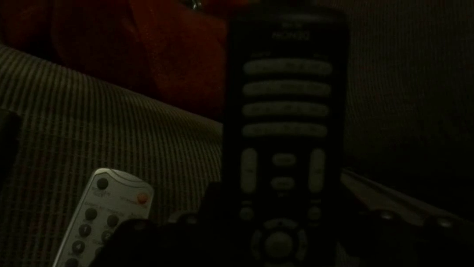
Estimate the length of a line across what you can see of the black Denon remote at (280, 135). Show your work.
Physical size: about 4.8 cm
Opposite edges: (223, 133), (342, 139)
Apparent size = sqrt((342 - 223)^2 + (139 - 133)^2) = 119 px
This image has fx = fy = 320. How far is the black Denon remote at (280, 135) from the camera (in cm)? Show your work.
Depth = focal length * physical size / apparent size = 320 * 4.8 / 119 = 12.9 cm
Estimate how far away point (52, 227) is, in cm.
21.1
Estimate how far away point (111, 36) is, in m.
0.369
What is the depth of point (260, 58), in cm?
12.5
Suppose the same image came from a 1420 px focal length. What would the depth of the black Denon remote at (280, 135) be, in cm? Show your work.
Depth = focal length * physical size / apparent size = 1420 * 4.8 / 119 = 57.3 cm
